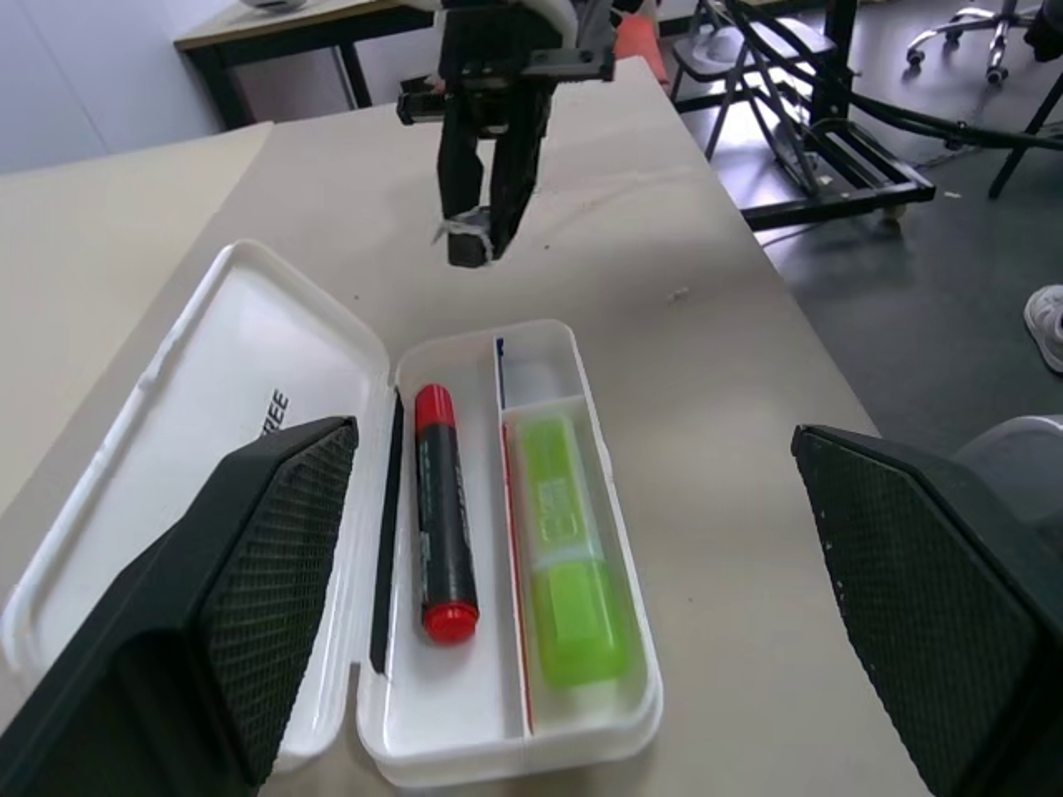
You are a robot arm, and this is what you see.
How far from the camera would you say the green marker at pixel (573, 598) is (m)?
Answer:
It's 0.21 metres away.
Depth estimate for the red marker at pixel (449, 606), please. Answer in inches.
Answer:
Maybe 8 inches.
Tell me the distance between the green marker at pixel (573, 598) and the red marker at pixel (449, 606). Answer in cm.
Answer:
Looks like 4 centimetres.
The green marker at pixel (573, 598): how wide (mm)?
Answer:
I'd say 24 millimetres.
